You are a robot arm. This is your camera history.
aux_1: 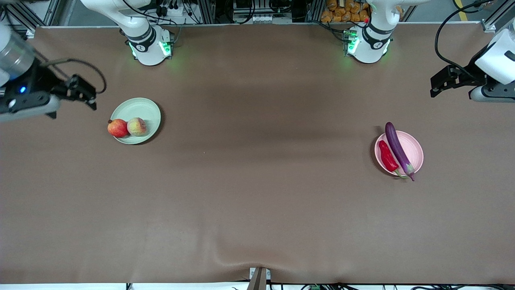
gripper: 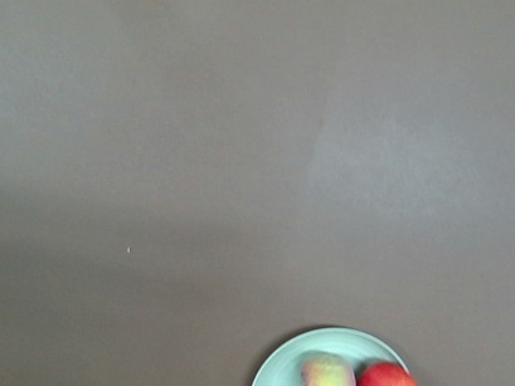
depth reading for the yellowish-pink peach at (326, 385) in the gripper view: 0.584 m
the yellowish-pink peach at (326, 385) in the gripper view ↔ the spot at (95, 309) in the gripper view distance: 0.316 m
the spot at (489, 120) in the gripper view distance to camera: 0.610 m
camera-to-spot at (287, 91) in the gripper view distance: 0.627 m
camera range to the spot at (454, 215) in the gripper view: 0.616 m
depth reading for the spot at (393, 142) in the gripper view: 0.619 m
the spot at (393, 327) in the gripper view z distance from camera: 0.627 m
